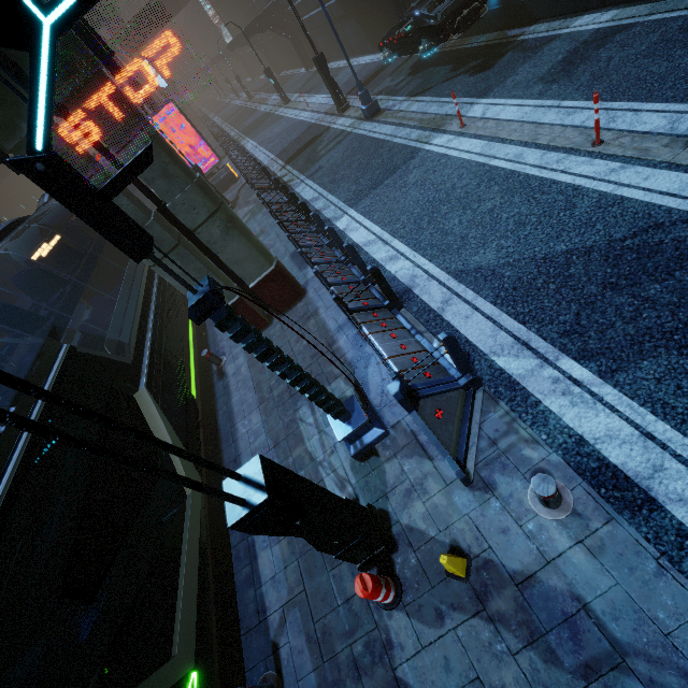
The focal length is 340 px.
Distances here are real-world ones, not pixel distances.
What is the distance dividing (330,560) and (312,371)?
356cm

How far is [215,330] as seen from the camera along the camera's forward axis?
10.9m

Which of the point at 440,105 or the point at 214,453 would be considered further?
the point at 440,105

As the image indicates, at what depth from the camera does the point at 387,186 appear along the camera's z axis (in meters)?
10.3

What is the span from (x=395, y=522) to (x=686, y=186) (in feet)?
21.9

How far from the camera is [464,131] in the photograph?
9719 millimetres

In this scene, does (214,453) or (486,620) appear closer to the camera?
(486,620)

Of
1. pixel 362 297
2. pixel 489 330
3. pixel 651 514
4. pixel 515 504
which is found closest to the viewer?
pixel 651 514

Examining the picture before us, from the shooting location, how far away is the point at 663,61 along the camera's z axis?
710cm

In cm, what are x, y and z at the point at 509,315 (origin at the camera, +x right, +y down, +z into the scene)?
(270, -47, 562)

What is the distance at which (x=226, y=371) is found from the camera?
9195mm

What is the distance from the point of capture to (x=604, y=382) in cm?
435

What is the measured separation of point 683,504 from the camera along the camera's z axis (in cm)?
338

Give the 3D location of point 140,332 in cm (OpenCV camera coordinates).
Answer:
(-486, -27, 820)

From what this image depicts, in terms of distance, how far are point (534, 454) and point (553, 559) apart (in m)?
1.13

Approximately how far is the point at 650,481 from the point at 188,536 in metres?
6.38

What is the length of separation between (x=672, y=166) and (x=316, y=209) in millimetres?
9282

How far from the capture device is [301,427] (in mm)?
6629

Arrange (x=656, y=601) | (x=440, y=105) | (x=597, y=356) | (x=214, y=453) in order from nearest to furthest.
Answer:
(x=656, y=601) < (x=597, y=356) < (x=214, y=453) < (x=440, y=105)

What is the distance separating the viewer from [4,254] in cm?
2344

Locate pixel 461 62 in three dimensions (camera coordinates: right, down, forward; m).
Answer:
(4.37, -10.43, 12.77)

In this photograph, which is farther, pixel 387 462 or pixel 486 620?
pixel 387 462

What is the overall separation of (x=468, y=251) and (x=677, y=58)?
573 centimetres
